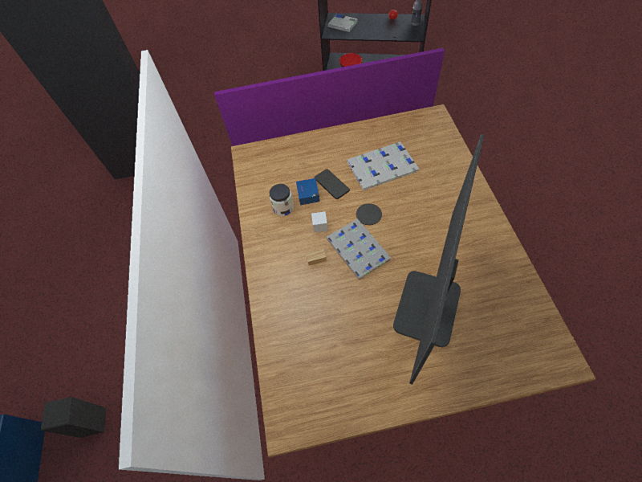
- Need the closer of the spot at pixel (612, 283) and the block at (316, 257) to the camera.
= block at (316, 257)
- Work out how far the book at (382, 165) is from the camera's viewpoint. Measure in m.
= 1.55
- I'm checking: the cube at (319, 222) further than 3.3m from the camera?
= Nope.
- Depth-wise, the coaster at (368, 214) or the spot at pixel (396, 323): which comes first?
= spot at pixel (396, 323)
- Find the distance between the spot at pixel (343, 349) and the camera. Measure in m.
= 1.20
- What distance separates the spot at pixel (275, 195) from the camera? Measure in m.
= 1.40
- Estimate depth: the spot at pixel (283, 241). Measure in m.
= 1.42
